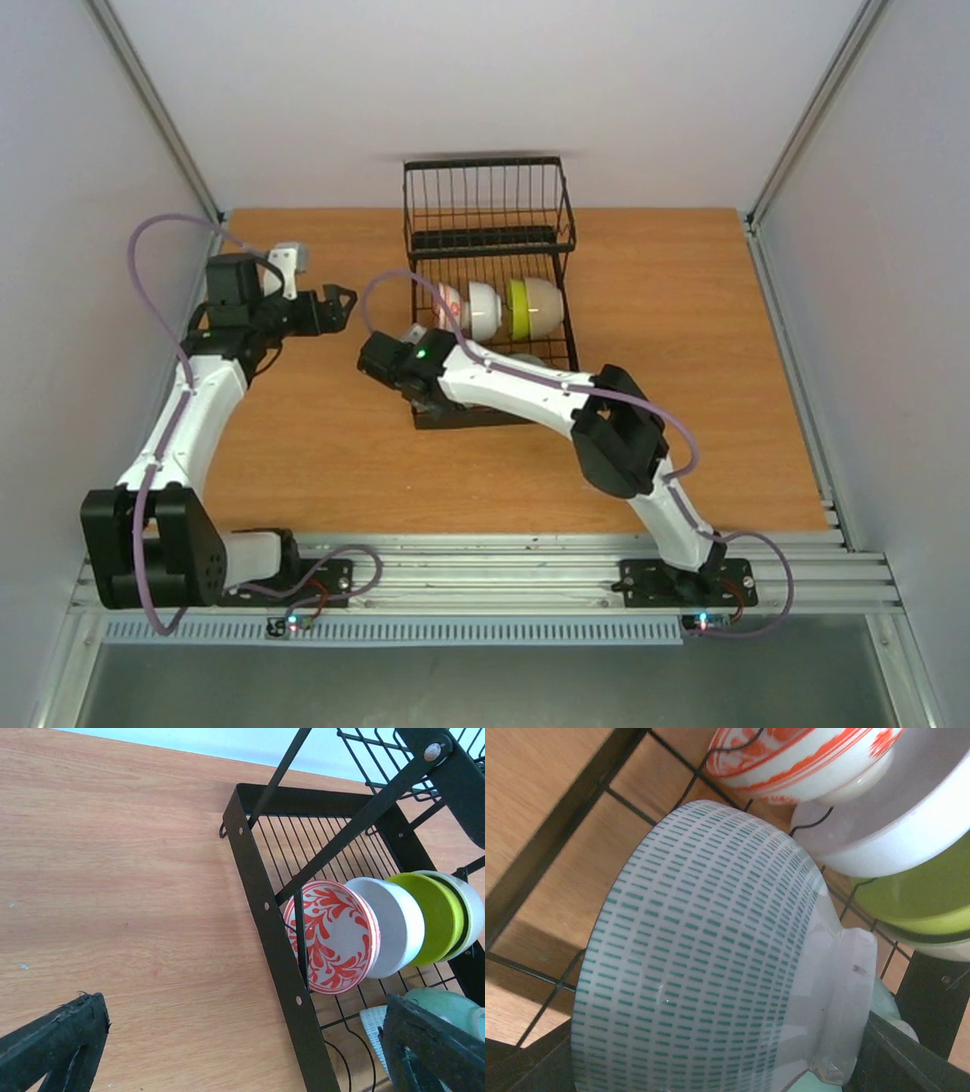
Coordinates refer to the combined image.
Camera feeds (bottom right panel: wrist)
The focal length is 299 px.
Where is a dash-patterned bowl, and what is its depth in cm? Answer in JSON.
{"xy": [705, 956], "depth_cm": 6.2}
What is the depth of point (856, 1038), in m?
0.071
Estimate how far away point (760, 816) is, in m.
0.210
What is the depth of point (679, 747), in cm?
18.0
